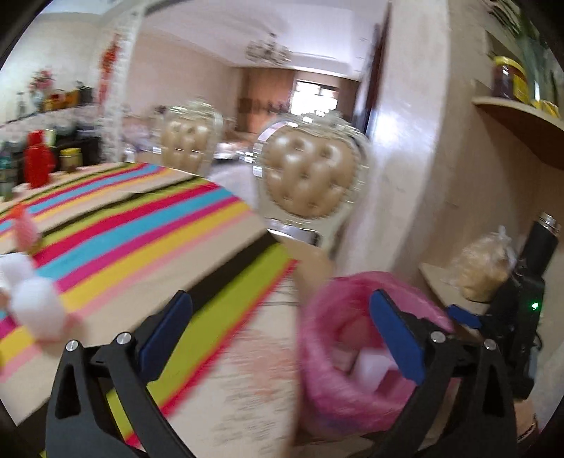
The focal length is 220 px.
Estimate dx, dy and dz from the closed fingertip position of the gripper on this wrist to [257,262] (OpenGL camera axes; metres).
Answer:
(-0.039, -0.014, -0.214)

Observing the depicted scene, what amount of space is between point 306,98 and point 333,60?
128.8 centimetres

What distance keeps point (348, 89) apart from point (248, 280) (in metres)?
5.31

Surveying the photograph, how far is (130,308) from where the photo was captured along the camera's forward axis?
206mm

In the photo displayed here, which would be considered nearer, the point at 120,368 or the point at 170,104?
the point at 120,368

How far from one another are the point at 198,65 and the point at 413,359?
5068 mm

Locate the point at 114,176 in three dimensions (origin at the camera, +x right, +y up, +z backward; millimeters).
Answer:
(-614, 204, -604)

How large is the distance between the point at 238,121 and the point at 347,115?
280.6 centimetres

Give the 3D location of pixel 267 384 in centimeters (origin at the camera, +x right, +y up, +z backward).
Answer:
(-1.4, -14.7, -17.1)

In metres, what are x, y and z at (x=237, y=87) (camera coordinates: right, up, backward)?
(-1.201, 3.852, -4.792)

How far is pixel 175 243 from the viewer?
1.136 feet

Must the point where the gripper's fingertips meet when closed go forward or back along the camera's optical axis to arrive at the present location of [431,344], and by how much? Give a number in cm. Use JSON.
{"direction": "back", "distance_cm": 7.1}

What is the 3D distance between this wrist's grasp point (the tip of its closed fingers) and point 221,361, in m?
0.12

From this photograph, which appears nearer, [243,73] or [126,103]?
[126,103]

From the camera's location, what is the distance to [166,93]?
2905mm

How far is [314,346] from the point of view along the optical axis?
20.2 centimetres

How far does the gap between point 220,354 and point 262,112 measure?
5709mm

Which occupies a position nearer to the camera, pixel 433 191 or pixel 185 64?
pixel 433 191

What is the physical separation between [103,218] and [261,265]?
0.38 m

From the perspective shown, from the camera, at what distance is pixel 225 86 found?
14.504 feet

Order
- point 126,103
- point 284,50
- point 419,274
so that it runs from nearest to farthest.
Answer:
point 419,274 → point 126,103 → point 284,50

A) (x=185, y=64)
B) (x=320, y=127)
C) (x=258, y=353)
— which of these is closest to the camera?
(x=258, y=353)

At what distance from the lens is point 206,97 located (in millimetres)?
3943

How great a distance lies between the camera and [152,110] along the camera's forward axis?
276.8 centimetres

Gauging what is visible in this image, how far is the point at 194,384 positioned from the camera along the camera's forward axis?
0.15m

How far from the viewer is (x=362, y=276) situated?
318mm

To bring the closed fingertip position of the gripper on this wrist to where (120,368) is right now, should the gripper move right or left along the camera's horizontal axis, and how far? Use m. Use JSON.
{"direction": "left", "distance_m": 0.055}
